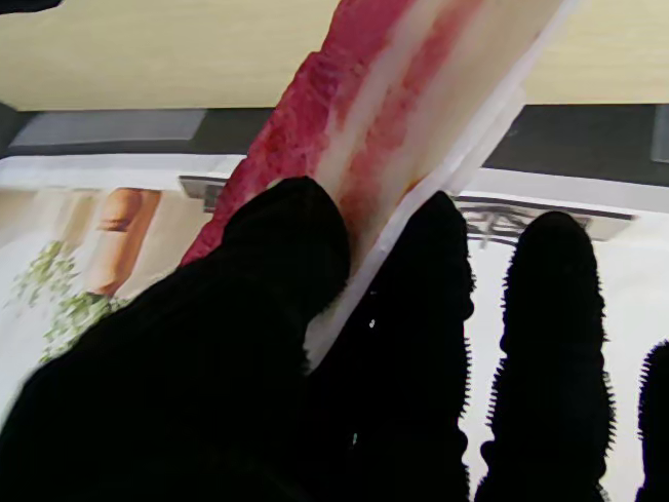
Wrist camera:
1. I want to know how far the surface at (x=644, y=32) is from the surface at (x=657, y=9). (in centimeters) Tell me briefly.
About 2 centimetres, straight-line.
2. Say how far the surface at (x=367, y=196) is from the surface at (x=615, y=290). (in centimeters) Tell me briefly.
It's about 39 centimetres.
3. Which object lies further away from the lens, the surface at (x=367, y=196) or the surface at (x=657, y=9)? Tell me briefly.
The surface at (x=657, y=9) is deeper.
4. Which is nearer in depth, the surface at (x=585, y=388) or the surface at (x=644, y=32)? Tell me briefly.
The nearer one is the surface at (x=585, y=388).
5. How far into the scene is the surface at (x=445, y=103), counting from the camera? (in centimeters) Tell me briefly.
Maybe 11 centimetres.
